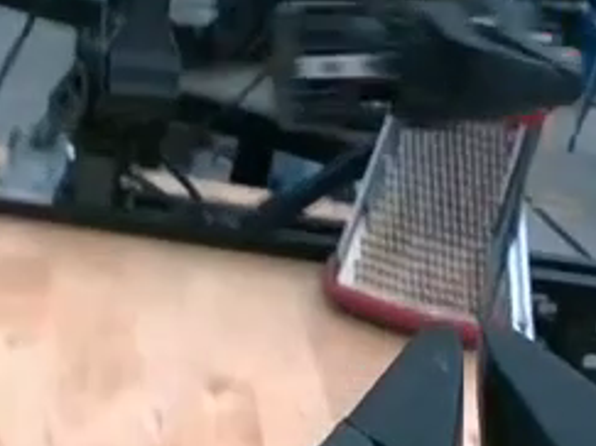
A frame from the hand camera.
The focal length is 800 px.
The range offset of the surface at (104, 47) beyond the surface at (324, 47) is 0.29 metres.
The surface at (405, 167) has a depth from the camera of 0.63 metres.
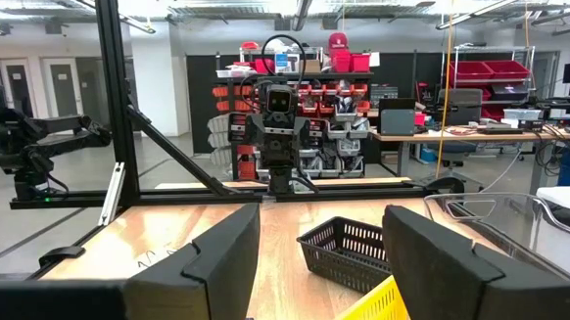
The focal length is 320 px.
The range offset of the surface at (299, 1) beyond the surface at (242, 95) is 1.94 metres.
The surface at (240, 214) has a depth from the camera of 0.09 metres.
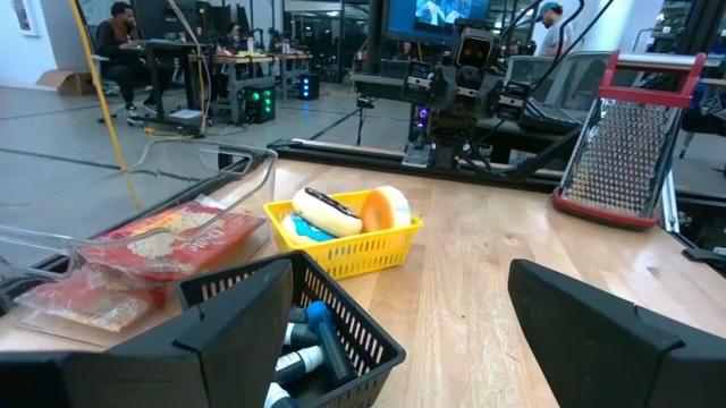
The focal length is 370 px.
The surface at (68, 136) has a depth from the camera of 3.55 metres.
